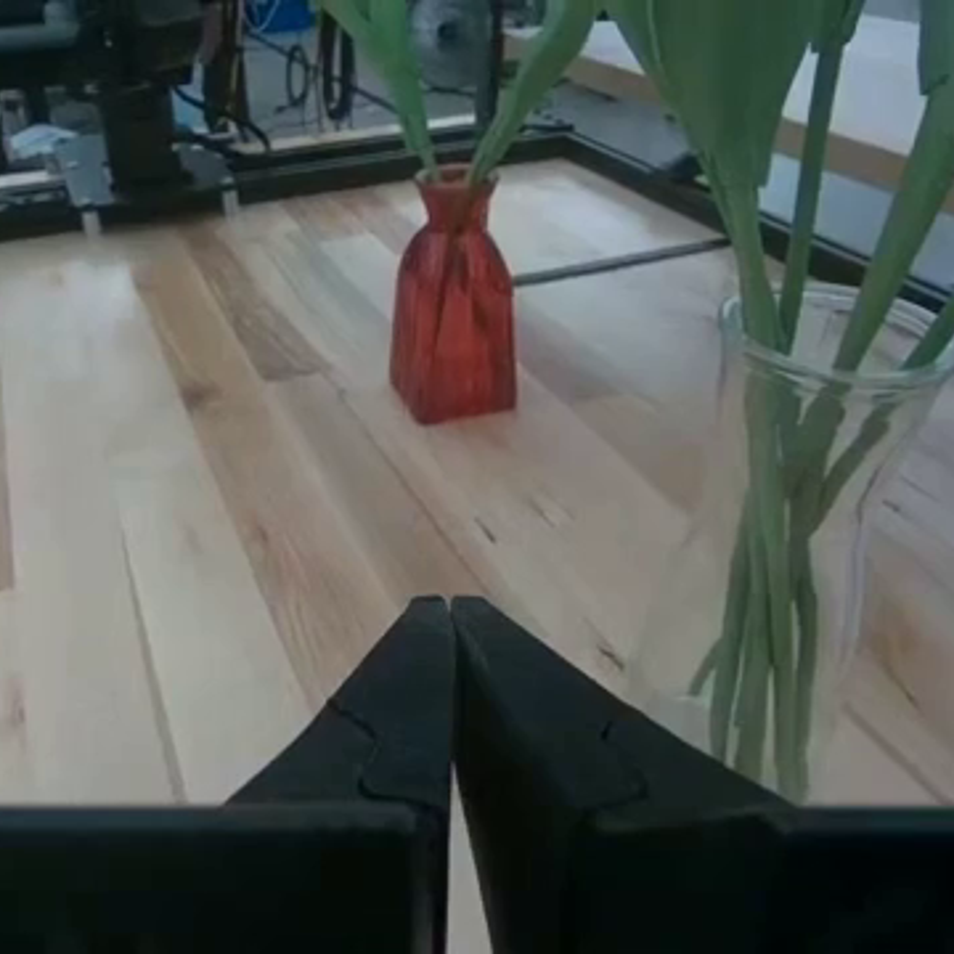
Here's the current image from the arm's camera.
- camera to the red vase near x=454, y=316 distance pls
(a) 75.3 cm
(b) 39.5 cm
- (b)
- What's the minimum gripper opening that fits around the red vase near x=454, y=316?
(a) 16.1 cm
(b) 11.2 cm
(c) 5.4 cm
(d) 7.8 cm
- (c)
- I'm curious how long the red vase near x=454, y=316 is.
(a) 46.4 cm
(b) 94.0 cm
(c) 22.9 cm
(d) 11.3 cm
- (d)
